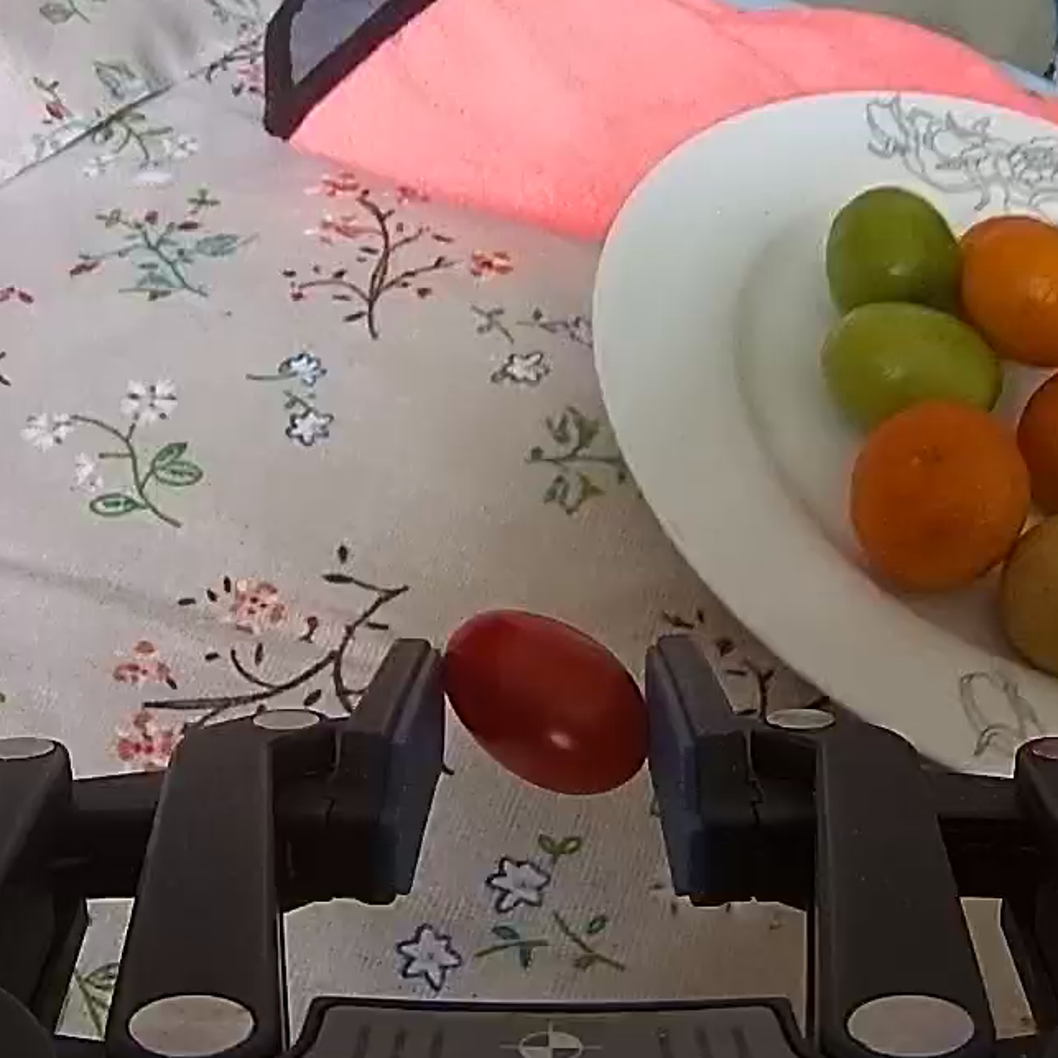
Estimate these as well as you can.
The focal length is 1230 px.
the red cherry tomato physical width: 0.018 m.
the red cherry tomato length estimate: 0.026 m.
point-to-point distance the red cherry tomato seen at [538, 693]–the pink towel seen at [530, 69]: 0.201 m.
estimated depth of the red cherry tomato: 0.136 m.
